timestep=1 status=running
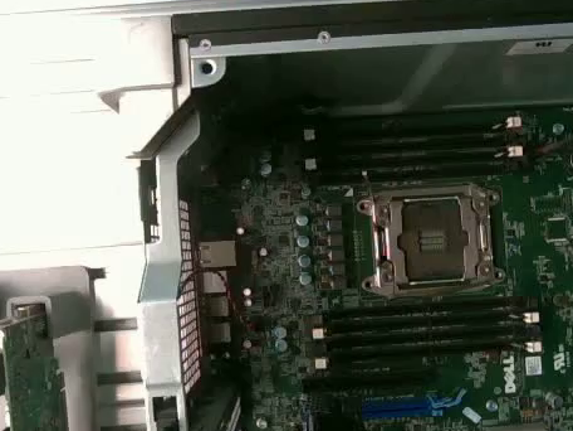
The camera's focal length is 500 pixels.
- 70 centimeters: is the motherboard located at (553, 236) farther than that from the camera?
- No
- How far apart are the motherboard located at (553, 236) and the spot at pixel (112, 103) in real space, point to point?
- Best guess: 30 centimeters.
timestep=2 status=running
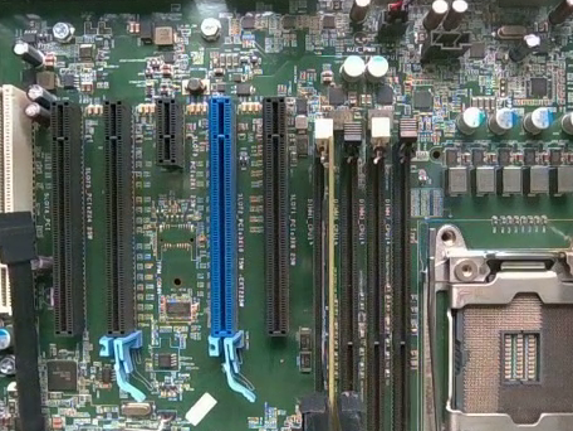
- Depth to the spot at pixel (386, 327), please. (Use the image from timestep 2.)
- It's about 19 centimeters away.
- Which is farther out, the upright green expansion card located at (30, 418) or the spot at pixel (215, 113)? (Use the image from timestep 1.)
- It's the upright green expansion card located at (30, 418).
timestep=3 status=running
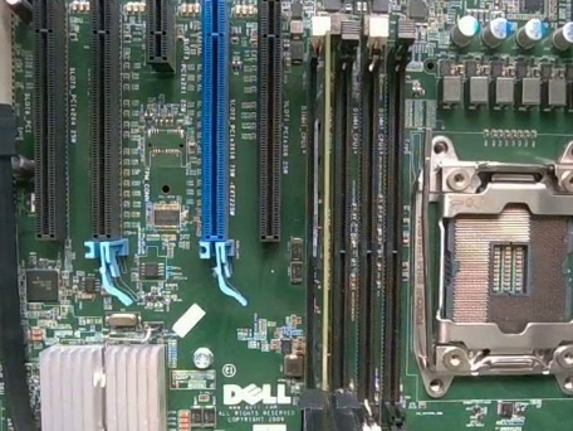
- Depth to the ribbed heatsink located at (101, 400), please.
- About 18 centimeters from the camera.
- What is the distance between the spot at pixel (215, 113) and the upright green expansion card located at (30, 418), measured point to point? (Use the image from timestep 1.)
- Around 22 centimeters, point to point.
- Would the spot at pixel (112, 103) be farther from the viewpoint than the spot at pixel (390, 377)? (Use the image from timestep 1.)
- No
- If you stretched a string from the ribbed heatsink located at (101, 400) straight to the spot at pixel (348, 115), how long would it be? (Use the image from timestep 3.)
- They're about 14 centimeters apart.
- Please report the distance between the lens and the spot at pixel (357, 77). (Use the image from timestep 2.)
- That's 19 centimeters.
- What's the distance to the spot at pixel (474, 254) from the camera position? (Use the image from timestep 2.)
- It's about 19 centimeters away.
